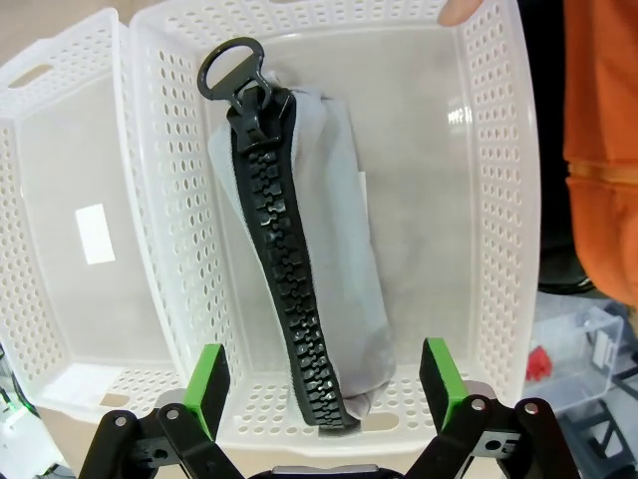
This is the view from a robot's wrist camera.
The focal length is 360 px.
Prompt: I'm checking: the pouch at pixel (339, 220) further than 20 inches from the camera?
Response: Nope

Prompt: I'm checking: point (161, 360) further than 21 inches from the camera?
Response: Nope

Prompt: I'm checking: point (168, 152) further than 15 inches from the camera?
Response: Nope

